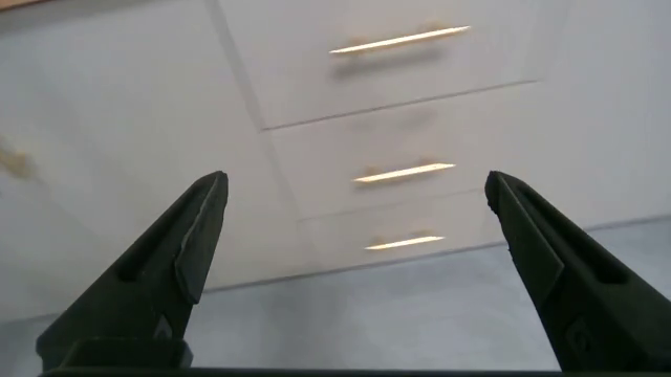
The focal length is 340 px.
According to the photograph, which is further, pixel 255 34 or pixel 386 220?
pixel 386 220

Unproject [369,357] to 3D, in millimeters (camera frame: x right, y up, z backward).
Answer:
(79, -379, -755)

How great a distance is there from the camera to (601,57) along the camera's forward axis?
1.614ft

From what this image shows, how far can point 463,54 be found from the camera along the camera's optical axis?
1.532 feet

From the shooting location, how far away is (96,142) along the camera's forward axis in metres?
0.500

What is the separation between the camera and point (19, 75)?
416mm

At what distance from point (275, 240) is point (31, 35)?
50.0 centimetres

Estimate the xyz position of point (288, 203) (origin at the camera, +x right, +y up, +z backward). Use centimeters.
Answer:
(-8.5, -3.2, -64.8)

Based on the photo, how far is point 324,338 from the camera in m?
0.793

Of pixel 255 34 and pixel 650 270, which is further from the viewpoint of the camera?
pixel 650 270

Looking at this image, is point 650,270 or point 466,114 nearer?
point 466,114

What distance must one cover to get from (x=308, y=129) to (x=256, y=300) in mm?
542

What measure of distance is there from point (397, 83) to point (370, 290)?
541mm

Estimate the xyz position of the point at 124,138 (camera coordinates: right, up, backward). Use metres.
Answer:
(-0.308, 0.071, -0.501)

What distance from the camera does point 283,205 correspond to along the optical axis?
65.2 centimetres

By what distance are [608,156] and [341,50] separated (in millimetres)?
577

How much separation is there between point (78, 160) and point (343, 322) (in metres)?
0.620

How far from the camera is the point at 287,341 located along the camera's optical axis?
31.59 inches

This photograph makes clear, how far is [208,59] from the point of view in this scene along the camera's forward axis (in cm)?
42.9

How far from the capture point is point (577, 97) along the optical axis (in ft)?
1.777

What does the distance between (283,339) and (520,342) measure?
526mm
